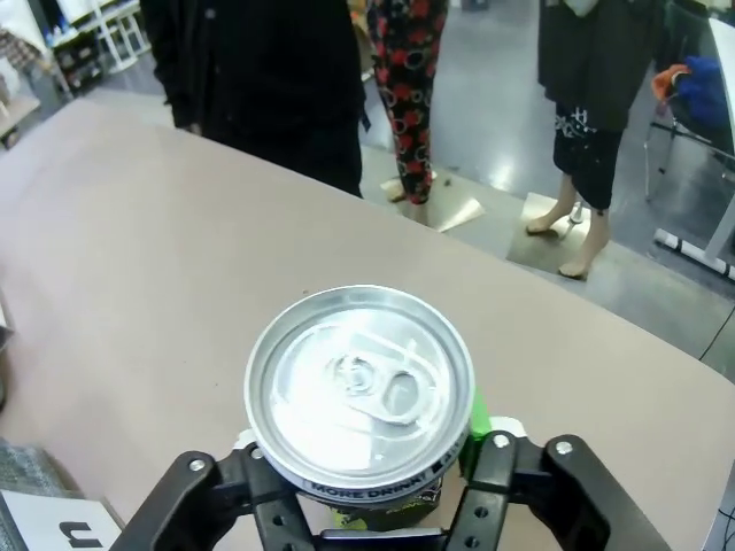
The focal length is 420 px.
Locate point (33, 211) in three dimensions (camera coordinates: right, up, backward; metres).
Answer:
(-0.468, 0.100, -0.443)

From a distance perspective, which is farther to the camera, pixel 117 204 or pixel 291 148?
pixel 291 148

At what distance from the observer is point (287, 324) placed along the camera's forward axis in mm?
121

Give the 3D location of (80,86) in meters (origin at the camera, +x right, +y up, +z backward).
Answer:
(-3.165, 2.163, -3.447)

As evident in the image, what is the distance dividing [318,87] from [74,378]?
622mm

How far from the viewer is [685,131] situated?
1.207 meters

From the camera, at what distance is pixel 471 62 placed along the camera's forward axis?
2.414 meters

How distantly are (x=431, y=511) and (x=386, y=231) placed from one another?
200mm

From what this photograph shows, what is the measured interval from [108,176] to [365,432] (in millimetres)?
511

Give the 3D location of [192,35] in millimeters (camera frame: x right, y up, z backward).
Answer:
(-314, 442, -605)

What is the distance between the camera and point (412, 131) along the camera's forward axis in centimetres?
120.2

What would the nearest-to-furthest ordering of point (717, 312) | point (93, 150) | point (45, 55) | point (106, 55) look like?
1. point (93, 150)
2. point (717, 312)
3. point (45, 55)
4. point (106, 55)

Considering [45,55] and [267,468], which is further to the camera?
[45,55]

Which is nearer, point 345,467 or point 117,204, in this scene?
point 345,467

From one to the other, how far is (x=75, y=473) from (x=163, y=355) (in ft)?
0.366

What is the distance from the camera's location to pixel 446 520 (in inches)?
7.12

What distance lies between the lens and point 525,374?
22.5cm

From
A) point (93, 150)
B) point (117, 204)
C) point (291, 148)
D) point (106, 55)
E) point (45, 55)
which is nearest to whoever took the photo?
point (117, 204)

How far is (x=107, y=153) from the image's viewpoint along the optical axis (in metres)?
0.497

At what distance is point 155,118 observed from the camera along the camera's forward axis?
2542mm

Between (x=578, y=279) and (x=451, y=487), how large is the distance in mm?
1317

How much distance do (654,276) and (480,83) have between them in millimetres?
1541

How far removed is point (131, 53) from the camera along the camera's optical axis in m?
3.840
